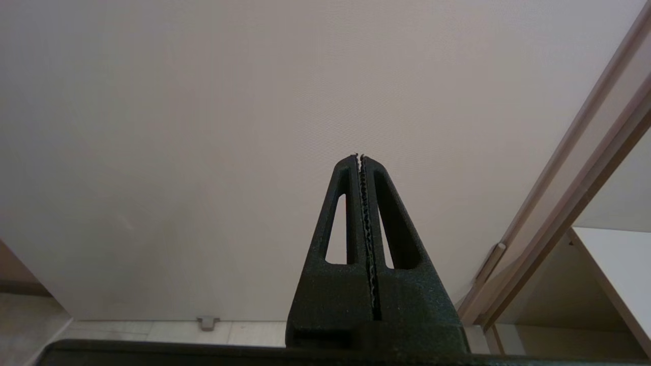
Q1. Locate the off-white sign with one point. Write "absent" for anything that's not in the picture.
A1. absent

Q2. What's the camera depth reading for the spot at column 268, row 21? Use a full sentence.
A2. The spot at column 268, row 21 has a depth from the camera of 36.9 cm.

